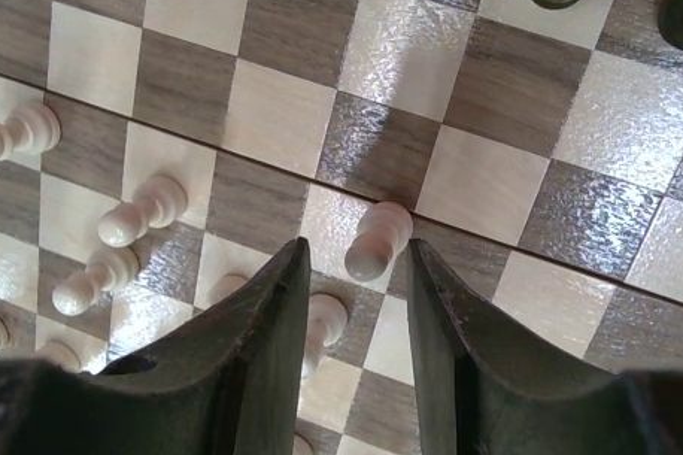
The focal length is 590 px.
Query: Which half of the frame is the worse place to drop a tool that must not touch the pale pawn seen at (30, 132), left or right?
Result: left
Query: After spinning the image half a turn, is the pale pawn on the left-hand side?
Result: no
